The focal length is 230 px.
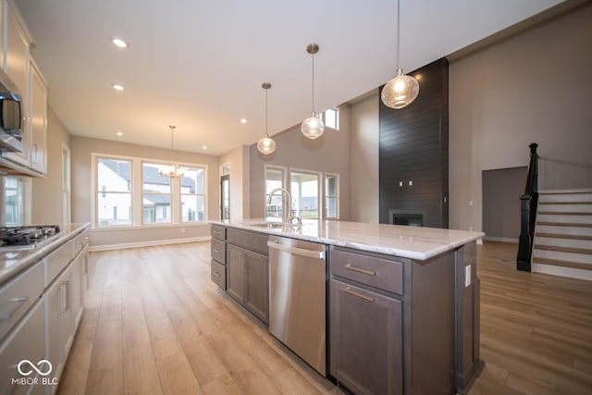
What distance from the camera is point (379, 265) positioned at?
3.58 ft

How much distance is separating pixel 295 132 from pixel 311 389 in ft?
20.7

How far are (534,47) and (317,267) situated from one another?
7668 millimetres

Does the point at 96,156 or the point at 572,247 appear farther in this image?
the point at 96,156

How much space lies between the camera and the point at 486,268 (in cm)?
371

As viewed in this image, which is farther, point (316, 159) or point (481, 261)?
point (316, 159)

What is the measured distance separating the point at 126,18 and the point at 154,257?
13.6 feet

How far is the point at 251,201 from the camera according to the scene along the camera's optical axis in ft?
19.7

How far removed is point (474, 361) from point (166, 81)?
13.2ft

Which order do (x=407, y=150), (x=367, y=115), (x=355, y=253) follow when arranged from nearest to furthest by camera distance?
(x=355, y=253) < (x=407, y=150) < (x=367, y=115)

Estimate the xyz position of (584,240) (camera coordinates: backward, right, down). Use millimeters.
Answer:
(-3438, 4397, 649)

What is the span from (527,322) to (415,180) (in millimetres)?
4638

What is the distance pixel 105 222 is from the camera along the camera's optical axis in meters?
5.46

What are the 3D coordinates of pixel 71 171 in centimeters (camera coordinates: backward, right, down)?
(-503, -501, -58)

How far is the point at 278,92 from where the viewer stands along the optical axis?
10.6 feet

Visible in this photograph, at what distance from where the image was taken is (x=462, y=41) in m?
2.21

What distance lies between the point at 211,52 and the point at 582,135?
7.23m

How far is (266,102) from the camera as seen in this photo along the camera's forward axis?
3508mm

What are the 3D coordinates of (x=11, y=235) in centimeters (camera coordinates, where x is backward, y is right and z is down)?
(-131, -165, 22)

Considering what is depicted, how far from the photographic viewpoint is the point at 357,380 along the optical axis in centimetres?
120

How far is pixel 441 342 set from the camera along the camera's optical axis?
1.20 meters

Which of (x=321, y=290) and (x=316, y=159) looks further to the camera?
(x=316, y=159)

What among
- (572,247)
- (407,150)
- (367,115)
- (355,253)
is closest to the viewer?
(355,253)
